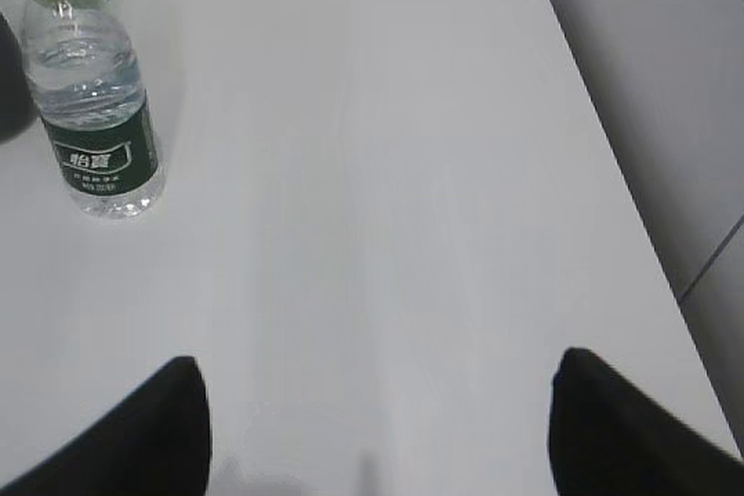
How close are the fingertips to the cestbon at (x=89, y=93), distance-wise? about 29.4 cm
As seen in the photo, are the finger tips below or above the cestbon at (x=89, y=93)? below
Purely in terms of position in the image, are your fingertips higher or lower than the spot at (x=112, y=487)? higher
